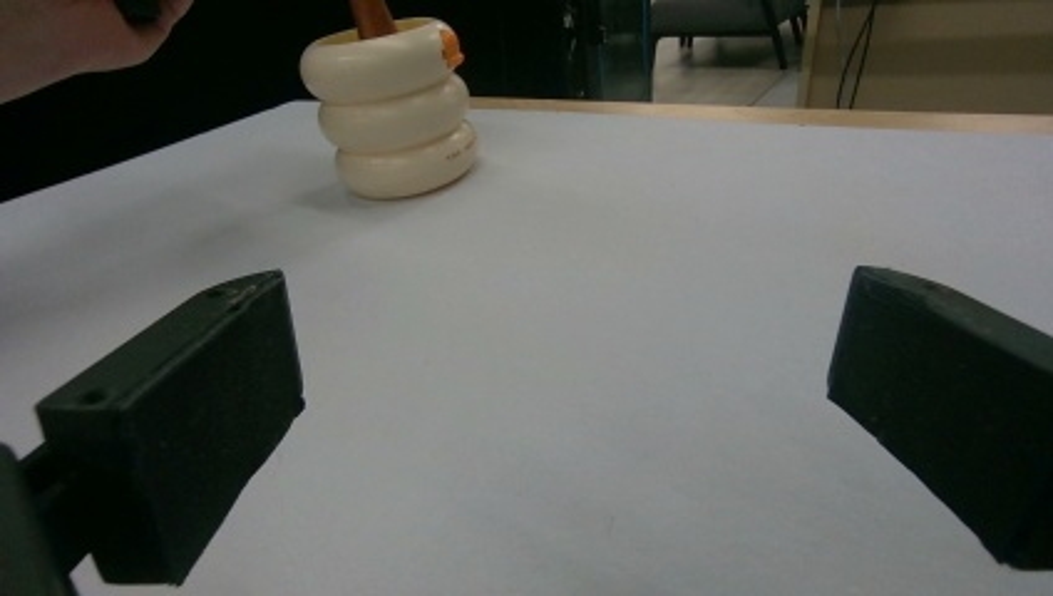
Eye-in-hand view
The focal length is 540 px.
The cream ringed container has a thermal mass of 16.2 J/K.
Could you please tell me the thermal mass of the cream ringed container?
16.2 J/K
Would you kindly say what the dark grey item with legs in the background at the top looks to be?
A chair or similar seat
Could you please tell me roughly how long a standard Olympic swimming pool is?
A standard Olympic swimming pool is 50 metres long.
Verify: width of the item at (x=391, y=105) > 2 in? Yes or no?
yes
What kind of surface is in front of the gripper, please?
A plain white tabletop
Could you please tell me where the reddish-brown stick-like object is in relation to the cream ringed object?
The reddish-brown stick-like object is in the top of the cream ringed object.
